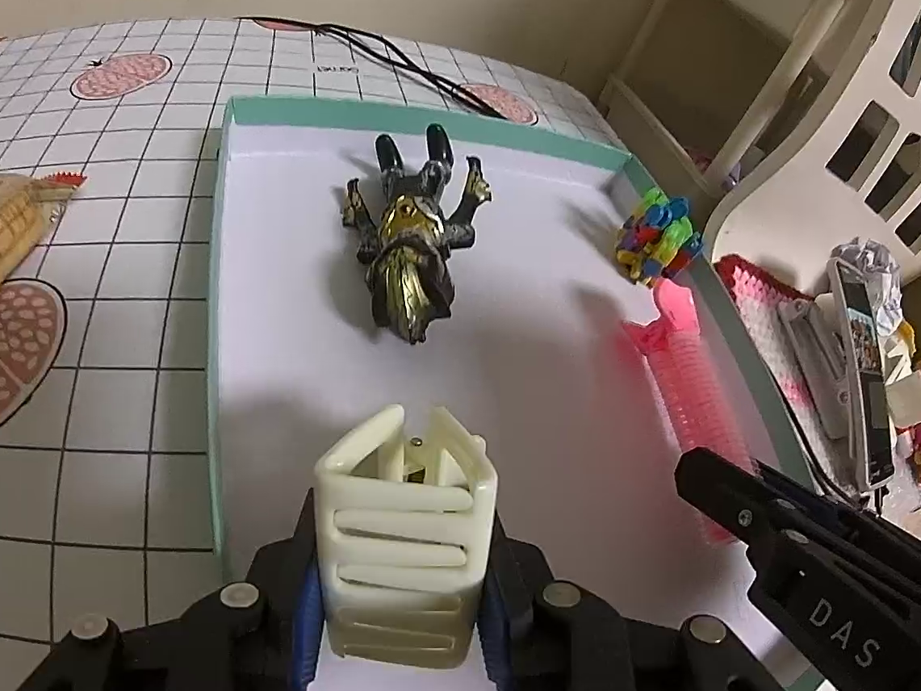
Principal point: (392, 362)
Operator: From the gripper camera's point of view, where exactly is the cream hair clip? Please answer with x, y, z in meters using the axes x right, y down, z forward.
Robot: (0.002, 0.027, 0.085)
